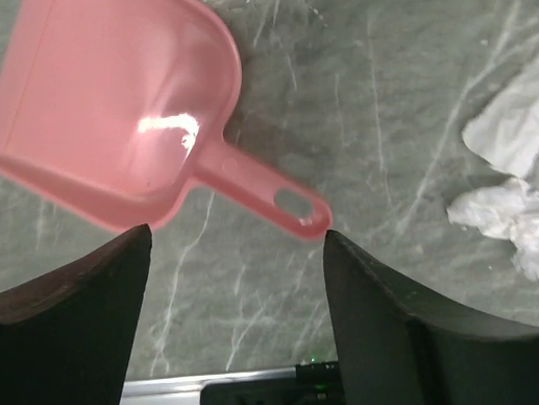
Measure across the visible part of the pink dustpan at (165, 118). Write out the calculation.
True span ≈ 13.4 cm
Edge pixels: (109, 228), (218, 17)
Span in the image = √((218 − 109)² + (228 − 17)²) = 237 px
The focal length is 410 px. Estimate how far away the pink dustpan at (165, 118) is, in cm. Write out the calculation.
Distance = focal length × true span / span in the image = 410 × 13.4 / 237 = 23.2 cm
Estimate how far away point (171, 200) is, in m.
0.243
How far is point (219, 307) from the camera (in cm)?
30.7
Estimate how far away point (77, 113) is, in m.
0.240
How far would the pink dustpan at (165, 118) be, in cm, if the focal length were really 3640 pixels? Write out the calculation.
Distance = focal length × true span / span in the image = 3640 × 13.4 / 237 = 205.8 cm
